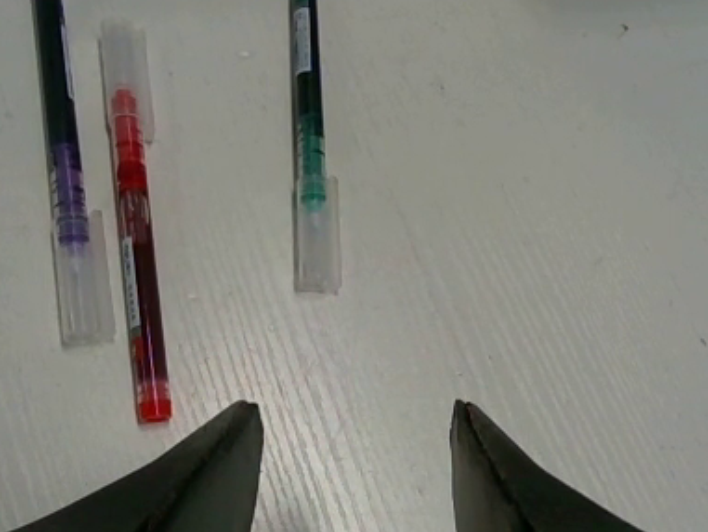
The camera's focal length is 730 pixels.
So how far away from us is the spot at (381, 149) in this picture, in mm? The camera is 280 millimetres from the spot at (381, 149).
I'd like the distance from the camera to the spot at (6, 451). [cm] I'd estimate 20.5 centimetres.
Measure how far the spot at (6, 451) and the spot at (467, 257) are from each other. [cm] Around 16.4 centimetres.
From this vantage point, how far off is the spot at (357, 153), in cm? The spot at (357, 153) sits about 27.6 centimetres away.
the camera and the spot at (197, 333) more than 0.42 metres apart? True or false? false
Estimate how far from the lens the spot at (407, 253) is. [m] About 0.264 metres.
